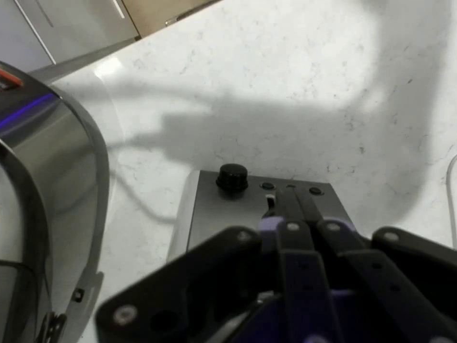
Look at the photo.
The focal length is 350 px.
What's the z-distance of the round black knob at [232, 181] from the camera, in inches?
About 12.3 inches.
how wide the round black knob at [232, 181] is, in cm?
About 2.6 centimetres.
